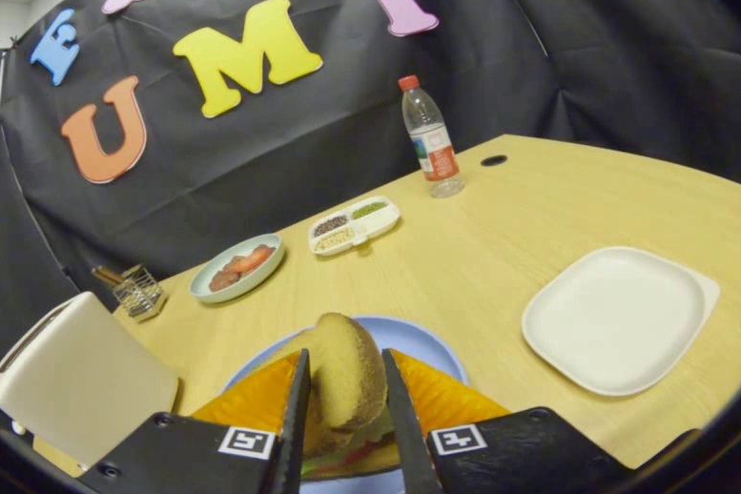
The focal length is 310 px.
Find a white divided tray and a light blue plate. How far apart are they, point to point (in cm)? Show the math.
White divided tray: pixel (354, 225), depth ≈ 52.0 cm
Light blue plate: pixel (414, 345), depth ≈ 21.6 cm
Difference across the image ≈ 10.8 cm
Depth difference = 52.0 - 21.6 = 30.4 cm
Straight-line distance = √(difference across the image² + depth difference²) = √(10.8² + 30.4²) = 32.3 cm
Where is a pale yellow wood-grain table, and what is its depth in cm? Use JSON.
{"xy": [498, 249], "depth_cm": 31.4}
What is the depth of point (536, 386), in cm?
14.4
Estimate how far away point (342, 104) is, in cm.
76.4
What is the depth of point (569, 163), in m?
0.421
